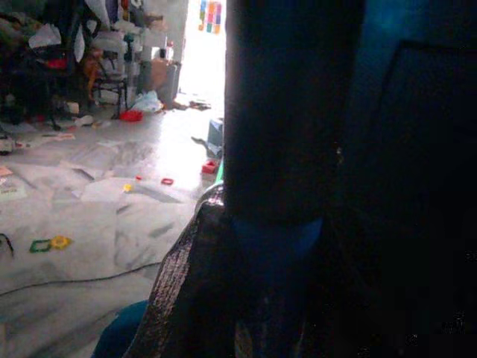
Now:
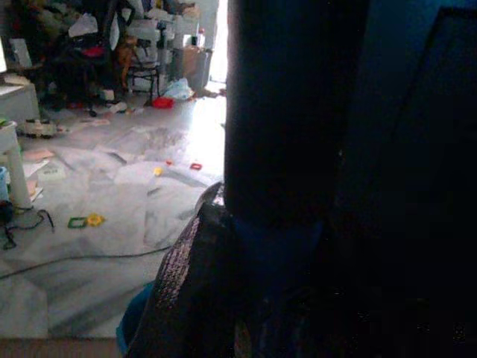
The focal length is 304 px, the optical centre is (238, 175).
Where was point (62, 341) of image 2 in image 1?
out of view
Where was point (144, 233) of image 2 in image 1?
[114, 253]
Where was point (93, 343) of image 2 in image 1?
out of view
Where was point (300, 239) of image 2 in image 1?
on the gripper
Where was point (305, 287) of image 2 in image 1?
on the gripper
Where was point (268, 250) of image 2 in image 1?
on the gripper
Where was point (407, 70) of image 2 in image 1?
[374, 94]
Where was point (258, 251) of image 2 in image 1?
on the gripper
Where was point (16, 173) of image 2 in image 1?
out of view
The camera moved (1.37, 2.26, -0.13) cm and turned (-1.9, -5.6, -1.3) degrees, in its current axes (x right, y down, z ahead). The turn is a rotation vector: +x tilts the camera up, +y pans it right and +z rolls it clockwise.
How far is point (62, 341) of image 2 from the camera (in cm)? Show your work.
Same point in image 1: out of view, so can't triangulate
Depth by eye: about 89.6 cm
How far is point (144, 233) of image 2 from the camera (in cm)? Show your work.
Same point in image 1: (114, 253)
Lens distortion: small
Corrected for the turn = (114, 253) rotated by (1.9, 5.6, 1.3) degrees = (147, 238)
Parallax in y = 238 - 233 = 5 px, too small to triangulate
Depth by eye: about 136.6 cm
